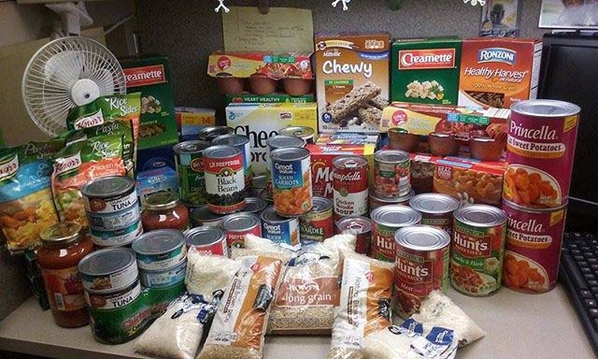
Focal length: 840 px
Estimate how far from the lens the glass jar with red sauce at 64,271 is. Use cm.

131

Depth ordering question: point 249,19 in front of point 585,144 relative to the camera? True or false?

False

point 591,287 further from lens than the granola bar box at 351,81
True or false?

False

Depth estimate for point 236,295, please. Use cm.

129

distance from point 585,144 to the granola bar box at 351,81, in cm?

45

